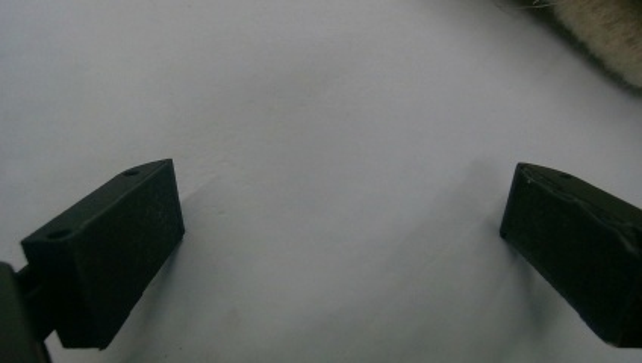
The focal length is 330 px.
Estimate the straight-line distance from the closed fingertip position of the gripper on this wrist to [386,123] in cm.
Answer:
2.6

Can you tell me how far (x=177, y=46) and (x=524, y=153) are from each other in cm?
13.1

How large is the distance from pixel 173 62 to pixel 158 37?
0.049 feet

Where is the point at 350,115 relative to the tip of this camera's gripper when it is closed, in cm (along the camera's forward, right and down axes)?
(0.3, 0.0, -2.5)

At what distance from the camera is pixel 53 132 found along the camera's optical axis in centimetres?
10.9

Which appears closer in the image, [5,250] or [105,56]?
[5,250]

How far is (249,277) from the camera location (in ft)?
0.301

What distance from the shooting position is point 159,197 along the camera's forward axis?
77mm

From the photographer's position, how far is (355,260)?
94mm

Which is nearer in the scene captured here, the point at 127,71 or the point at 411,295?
the point at 411,295

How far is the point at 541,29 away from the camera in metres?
0.134

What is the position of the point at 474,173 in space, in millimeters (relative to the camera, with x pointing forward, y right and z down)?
(107, 50, -3)

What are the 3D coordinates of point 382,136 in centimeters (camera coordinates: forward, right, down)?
(11.1, 2.1, -1.5)

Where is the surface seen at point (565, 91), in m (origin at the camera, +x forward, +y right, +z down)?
(0.121, 0.091, -0.034)

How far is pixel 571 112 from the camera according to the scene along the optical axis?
0.385 feet

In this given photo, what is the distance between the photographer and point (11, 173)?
103 millimetres

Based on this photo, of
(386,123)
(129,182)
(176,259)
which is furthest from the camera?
(386,123)

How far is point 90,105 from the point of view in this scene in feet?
0.373

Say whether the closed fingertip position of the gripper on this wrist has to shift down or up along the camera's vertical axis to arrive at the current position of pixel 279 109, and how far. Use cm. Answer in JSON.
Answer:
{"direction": "up", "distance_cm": 2.7}

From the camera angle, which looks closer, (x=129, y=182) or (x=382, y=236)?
(x=129, y=182)

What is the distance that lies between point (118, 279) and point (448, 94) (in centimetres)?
11.4

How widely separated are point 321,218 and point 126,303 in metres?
0.053

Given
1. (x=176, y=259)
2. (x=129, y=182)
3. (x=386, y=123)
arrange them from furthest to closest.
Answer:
(x=386, y=123) > (x=176, y=259) > (x=129, y=182)

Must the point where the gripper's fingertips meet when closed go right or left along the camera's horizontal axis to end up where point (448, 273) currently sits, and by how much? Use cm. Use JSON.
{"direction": "right", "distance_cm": 2.7}

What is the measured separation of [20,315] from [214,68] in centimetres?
9.6

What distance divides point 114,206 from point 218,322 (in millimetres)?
43

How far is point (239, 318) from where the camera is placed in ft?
0.287
